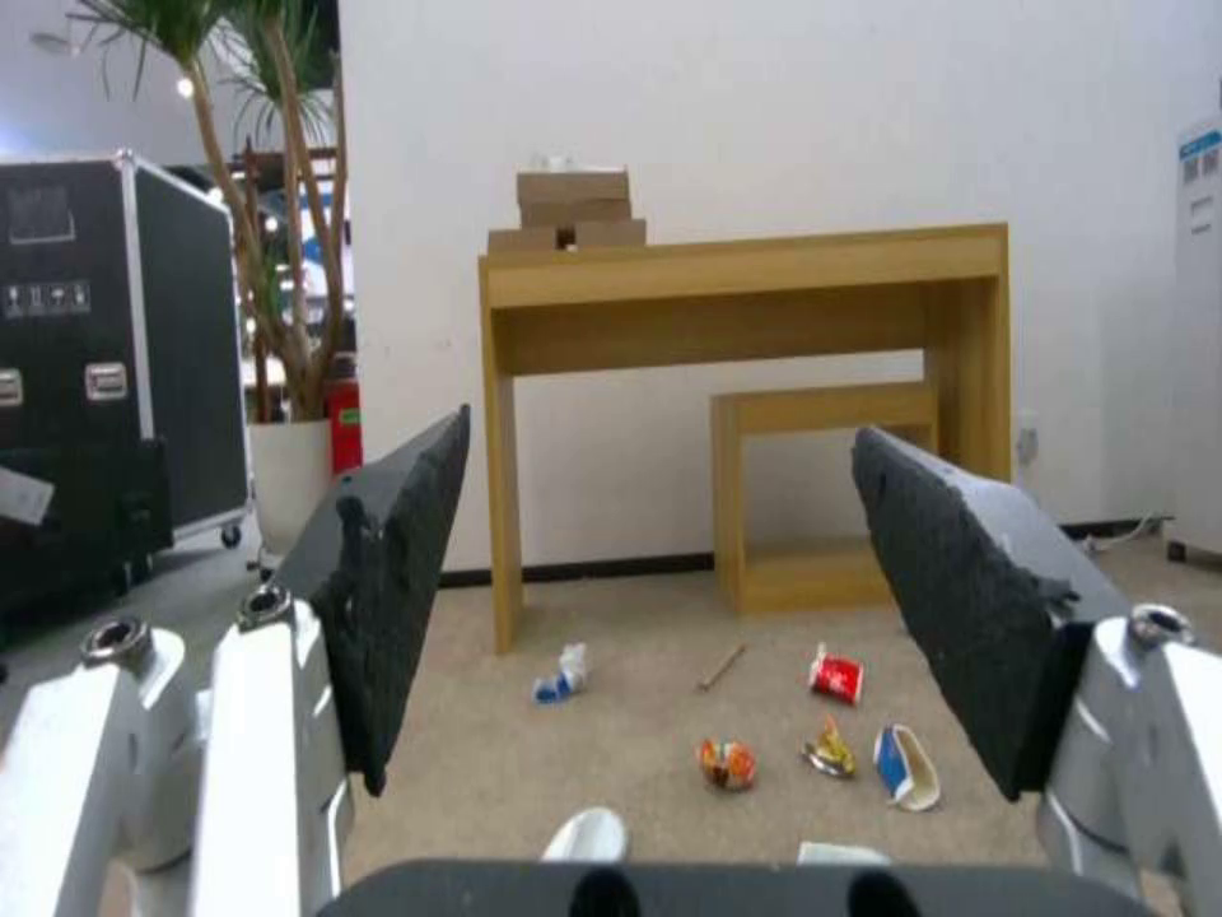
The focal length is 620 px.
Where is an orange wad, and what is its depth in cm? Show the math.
Pixel: (728, 762)
Edges: (700, 764), (755, 764)
Apparent size = 755 - 700 = 55 px
True size: about 8.9 cm
Depth = focal length * true size / apparent size = 620 * 8.9 / 55 = 100.3 cm
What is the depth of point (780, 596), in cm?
171.7
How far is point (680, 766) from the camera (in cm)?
106.1
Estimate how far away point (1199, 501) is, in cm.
182.1
